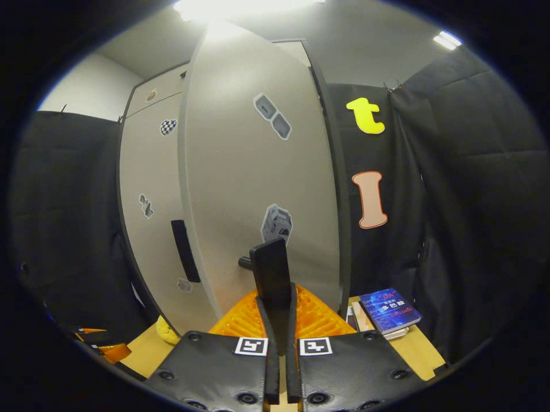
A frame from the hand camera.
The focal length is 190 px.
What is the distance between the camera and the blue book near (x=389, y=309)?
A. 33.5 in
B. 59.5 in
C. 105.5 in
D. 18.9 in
D
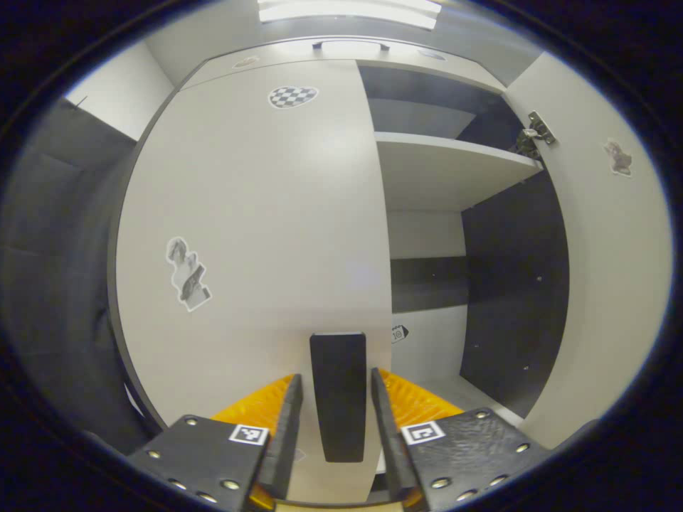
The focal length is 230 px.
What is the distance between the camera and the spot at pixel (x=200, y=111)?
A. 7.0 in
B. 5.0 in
A
